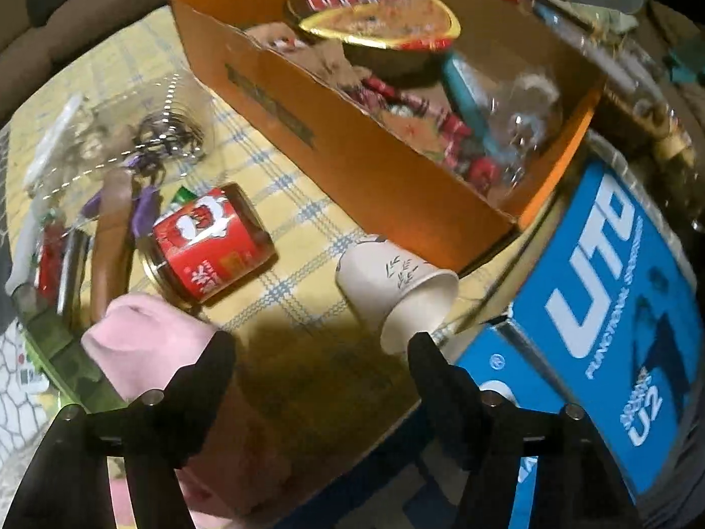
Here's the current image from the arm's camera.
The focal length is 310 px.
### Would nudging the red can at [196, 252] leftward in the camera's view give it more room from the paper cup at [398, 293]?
yes

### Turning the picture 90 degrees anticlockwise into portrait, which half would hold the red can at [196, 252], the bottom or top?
bottom

